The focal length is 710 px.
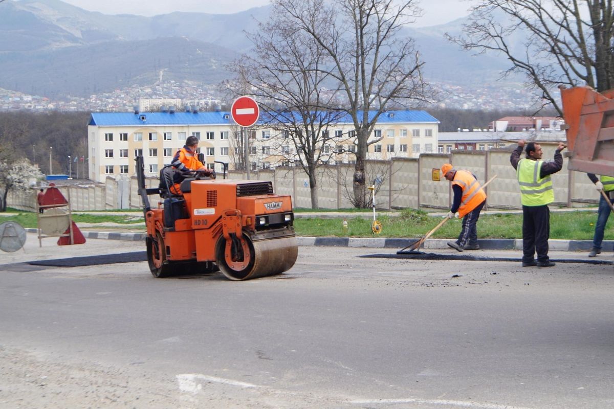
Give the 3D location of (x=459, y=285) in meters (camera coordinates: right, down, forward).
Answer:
(1.84, 0.97, 8.52)

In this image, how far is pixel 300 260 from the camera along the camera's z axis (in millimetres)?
12133

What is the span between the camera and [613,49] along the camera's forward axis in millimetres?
19219

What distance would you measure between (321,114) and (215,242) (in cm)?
2019

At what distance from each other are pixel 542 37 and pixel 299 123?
10.7 metres

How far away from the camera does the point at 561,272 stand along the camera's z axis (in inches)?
365

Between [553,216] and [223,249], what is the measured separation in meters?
8.41

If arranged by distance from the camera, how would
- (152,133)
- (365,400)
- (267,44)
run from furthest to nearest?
1. (152,133)
2. (267,44)
3. (365,400)

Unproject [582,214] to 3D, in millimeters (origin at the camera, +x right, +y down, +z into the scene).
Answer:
(6057, 219, 15539)

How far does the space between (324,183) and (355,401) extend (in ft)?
88.9

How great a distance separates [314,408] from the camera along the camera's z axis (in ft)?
15.0

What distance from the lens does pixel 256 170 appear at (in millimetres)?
40812

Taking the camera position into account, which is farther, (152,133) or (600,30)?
(152,133)

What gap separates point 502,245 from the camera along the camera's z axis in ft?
41.1

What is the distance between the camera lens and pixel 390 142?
228ft

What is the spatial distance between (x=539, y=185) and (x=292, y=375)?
229 inches

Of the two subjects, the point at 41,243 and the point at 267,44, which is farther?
the point at 267,44

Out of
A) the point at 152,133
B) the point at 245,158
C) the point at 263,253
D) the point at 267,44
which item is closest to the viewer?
the point at 263,253

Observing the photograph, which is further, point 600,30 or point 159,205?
point 600,30

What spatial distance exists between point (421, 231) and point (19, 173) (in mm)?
70353

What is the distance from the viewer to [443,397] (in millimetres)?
4641

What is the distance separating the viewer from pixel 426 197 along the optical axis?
2497 centimetres

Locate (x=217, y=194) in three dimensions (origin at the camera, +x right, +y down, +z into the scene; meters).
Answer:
(-1.19, -0.13, 9.45)
